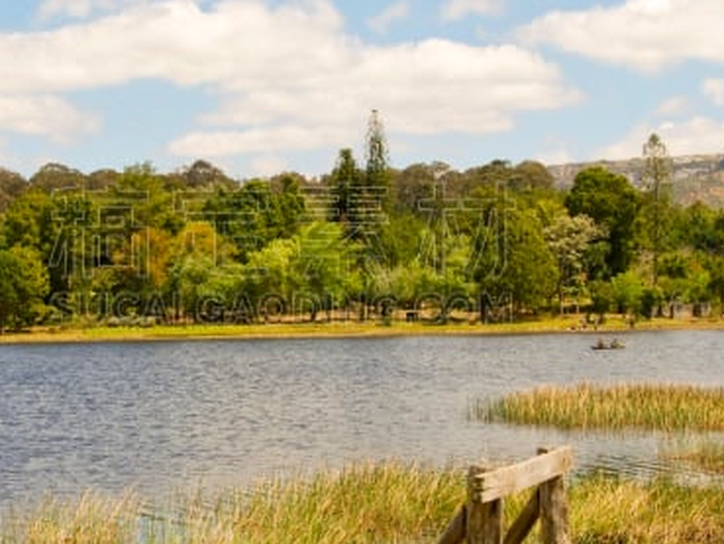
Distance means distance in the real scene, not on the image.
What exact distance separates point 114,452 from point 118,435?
5.28 m

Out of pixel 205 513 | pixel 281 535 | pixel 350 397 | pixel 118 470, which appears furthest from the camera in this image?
pixel 350 397

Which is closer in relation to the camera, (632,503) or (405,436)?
(632,503)

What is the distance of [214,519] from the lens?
1003 inches

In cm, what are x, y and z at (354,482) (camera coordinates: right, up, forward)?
(-19, -455, 2682)

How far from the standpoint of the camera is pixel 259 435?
144 ft

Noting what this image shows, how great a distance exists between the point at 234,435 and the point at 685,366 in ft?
123

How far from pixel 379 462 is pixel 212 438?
45.7ft

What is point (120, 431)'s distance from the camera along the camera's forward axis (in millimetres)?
46282

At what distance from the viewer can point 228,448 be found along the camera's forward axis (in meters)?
39.6

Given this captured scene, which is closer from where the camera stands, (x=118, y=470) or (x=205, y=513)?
(x=205, y=513)

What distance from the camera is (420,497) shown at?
25.3 metres

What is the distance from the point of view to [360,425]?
4600 cm

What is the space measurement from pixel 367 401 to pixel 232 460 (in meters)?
19.7

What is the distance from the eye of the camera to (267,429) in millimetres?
45621

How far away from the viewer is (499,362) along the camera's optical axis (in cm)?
8020

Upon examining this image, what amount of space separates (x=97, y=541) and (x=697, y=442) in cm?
1984

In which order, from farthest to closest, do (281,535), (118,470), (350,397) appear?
(350,397) > (118,470) > (281,535)

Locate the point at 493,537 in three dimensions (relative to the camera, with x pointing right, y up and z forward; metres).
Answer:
(1.24, -2.51, 11.84)

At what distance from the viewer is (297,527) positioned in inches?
893

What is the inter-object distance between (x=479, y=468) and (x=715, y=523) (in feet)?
40.6

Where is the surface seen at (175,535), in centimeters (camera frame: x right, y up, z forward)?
(-360, -508, 2370)

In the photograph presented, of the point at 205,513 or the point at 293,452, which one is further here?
the point at 293,452
